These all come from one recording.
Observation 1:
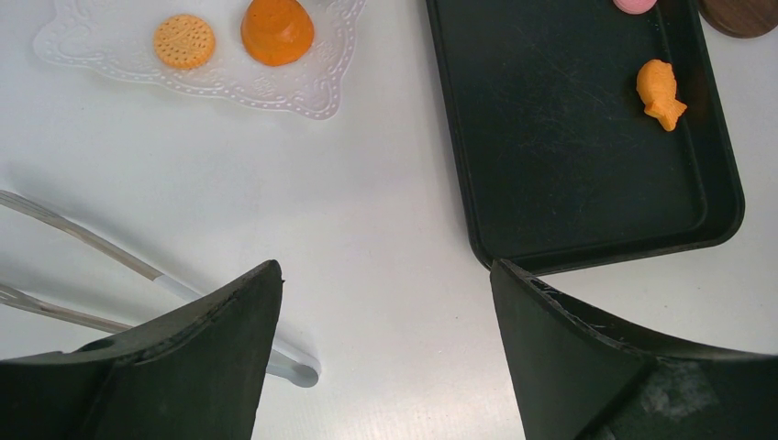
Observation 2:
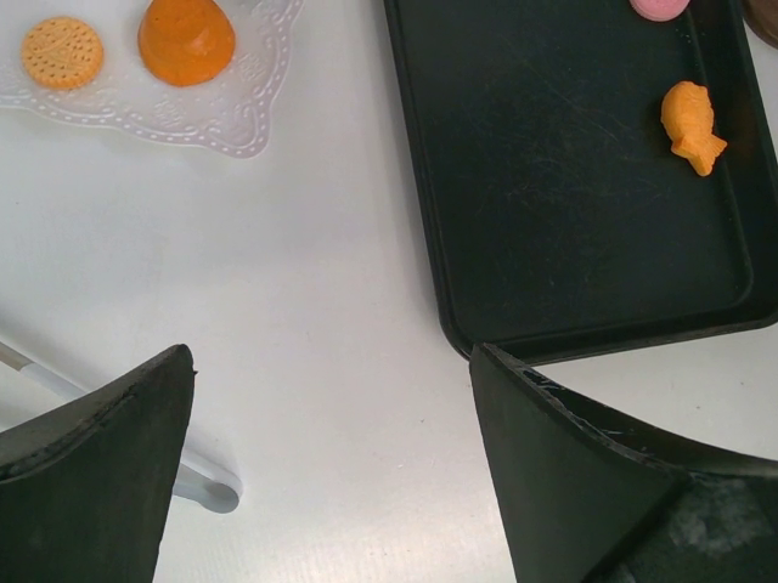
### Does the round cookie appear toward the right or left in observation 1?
left

